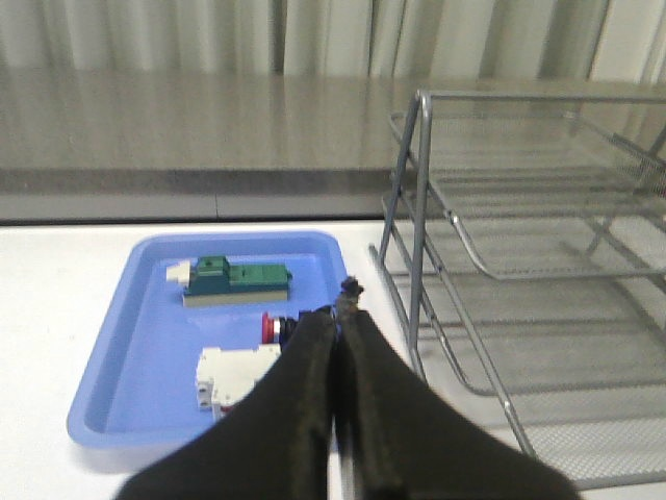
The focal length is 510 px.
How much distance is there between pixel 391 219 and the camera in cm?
63.1

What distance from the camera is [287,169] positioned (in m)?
0.736

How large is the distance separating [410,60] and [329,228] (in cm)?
65.5

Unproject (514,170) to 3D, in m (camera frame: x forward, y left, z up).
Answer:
(0.604, -0.213, 0.067)

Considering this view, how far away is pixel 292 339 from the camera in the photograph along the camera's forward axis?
0.354 ft

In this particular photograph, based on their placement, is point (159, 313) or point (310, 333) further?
point (159, 313)

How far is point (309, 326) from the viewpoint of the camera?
113mm

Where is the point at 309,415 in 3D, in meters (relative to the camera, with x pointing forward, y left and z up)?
(0.076, 0.004, -0.028)

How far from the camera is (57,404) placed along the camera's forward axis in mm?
470

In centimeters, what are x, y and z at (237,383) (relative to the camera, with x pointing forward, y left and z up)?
(44.8, 8.4, -13.7)

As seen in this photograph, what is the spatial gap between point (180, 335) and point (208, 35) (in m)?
0.823

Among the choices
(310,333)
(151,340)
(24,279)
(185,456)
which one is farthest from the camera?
(24,279)

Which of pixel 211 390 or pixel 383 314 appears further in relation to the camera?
pixel 383 314

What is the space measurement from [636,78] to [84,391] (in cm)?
139.3

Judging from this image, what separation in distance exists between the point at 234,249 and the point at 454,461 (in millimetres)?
634

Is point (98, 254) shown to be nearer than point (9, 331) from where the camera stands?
No

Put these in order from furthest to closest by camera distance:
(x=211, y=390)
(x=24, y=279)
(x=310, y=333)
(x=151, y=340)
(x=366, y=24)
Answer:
(x=366, y=24)
(x=24, y=279)
(x=151, y=340)
(x=211, y=390)
(x=310, y=333)

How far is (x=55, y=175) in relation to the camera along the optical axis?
69.8 centimetres

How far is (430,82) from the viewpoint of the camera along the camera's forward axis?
48.16 inches

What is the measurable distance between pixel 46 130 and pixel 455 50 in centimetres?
92.5

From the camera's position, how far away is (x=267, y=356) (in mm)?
479

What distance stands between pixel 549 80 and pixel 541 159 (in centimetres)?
72.8

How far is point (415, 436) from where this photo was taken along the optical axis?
67mm
